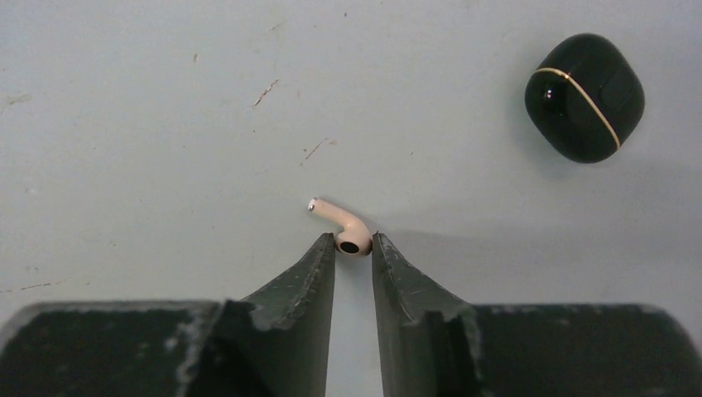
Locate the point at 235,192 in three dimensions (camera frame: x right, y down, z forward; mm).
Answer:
(-46, -3, 139)

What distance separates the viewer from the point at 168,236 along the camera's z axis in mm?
136

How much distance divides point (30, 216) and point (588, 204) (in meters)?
0.244

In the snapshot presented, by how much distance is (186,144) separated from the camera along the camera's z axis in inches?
5.20

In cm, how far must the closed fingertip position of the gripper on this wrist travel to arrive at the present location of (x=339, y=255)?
1.1

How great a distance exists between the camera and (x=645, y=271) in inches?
8.04

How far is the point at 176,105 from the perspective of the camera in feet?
0.423

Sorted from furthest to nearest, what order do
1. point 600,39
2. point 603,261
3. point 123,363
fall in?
point 603,261
point 600,39
point 123,363

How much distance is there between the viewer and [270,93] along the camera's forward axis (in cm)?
13.6

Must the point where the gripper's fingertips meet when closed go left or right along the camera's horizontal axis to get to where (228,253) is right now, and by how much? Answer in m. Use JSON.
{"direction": "left", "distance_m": 0.050}

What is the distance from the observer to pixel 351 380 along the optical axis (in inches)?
6.56

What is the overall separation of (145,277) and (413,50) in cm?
14.0

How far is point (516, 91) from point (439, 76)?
0.130 feet

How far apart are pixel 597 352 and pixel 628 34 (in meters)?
0.205

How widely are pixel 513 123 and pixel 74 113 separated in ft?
0.579

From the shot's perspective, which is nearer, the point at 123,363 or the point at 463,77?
the point at 123,363

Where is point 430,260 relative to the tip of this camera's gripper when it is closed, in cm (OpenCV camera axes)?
(3.6, 1.1, 1.7)

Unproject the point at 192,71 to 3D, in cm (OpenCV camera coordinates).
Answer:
(-5.9, -4.7, 12.8)

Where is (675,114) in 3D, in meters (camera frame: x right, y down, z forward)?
(0.173, -0.046, 0.190)

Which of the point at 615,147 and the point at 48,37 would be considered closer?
the point at 48,37

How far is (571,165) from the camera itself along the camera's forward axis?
17.8 cm

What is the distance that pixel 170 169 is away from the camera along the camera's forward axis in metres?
0.132

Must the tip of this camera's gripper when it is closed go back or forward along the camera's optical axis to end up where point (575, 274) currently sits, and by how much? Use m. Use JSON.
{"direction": "forward", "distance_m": 0.041}

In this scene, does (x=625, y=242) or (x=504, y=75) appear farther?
(x=625, y=242)

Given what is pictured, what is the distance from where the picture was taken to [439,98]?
154 mm

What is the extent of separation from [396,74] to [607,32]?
11.1 cm

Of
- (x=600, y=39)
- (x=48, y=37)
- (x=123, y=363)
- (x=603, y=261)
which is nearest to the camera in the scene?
(x=123, y=363)
